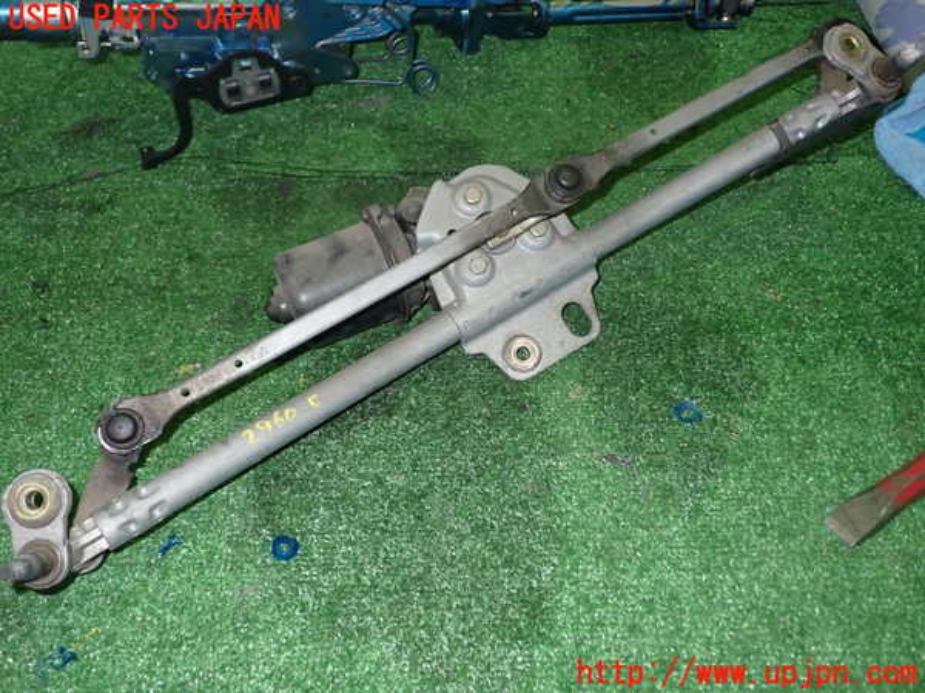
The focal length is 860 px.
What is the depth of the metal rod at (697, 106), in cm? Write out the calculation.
Edge pixels: (610, 159), (818, 46)
Physical size ~ 17.6 cm
Apparent size = sqrt((818 - 610)**2 + (159 - 46)**2) = 237 px
Depth = focal length * physical size / apparent size = 860 * 17.6 / 237 = 63.9 cm
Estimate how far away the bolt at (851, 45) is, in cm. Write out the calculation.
Edge pixels: (838, 44), (868, 44)
Physical size ~ 2.4 cm
Apparent size = 868 - 838 = 30 px
Depth = focal length * physical size / apparent size = 860 * 2.4 / 30 = 68.8 cm
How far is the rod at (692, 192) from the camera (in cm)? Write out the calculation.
Edge pixels: (582, 247), (782, 137)
Physical size ~ 16.6 cm
Apparent size = sqrt((782 - 582)**2 + (247 - 137)**2) = 228 px
Depth = focal length * physical size / apparent size = 860 * 16.6 / 228 = 62.6 cm
